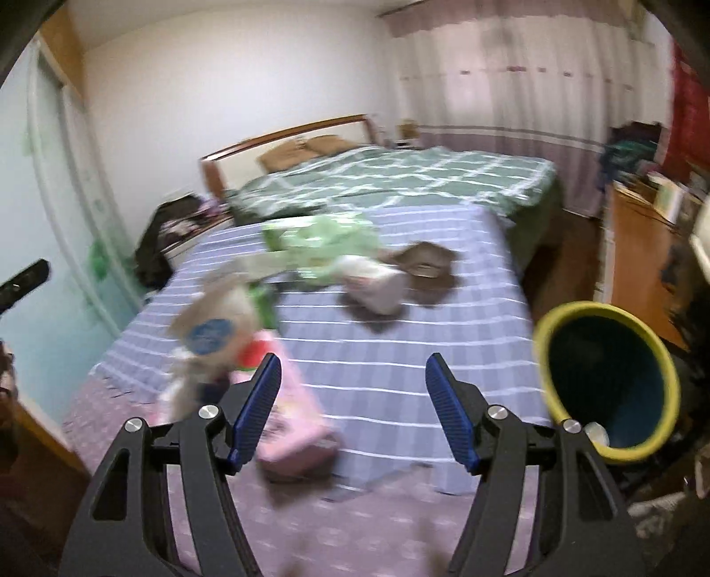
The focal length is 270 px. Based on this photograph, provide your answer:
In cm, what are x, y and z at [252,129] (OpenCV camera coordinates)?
(-93.5, -150.3, 211.0)

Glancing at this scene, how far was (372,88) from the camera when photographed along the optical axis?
2.68 meters

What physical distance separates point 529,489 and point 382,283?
0.22 meters

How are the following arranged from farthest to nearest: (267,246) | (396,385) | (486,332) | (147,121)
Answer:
(147,121), (267,246), (486,332), (396,385)

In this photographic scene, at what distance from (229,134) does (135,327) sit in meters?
2.31

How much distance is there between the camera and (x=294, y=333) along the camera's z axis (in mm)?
290

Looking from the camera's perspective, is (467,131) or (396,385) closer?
(396,385)

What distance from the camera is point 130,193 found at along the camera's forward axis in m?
1.62

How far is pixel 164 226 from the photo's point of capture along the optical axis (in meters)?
1.65

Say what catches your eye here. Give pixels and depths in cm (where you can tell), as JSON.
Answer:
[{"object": "pink pack", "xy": [289, 426], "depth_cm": 15.6}, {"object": "paper cup", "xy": [597, 433]}]

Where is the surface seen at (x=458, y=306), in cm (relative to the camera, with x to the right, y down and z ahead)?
(11.2, 1.7, 27.3)

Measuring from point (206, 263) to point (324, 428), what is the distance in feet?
1.62

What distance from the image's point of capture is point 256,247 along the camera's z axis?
1.715 ft

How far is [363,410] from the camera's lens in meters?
0.20

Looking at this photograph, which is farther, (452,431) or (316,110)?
(316,110)

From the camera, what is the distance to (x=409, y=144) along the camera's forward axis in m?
3.12

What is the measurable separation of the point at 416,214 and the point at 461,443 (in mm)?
422

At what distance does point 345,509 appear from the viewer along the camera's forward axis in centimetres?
13.4
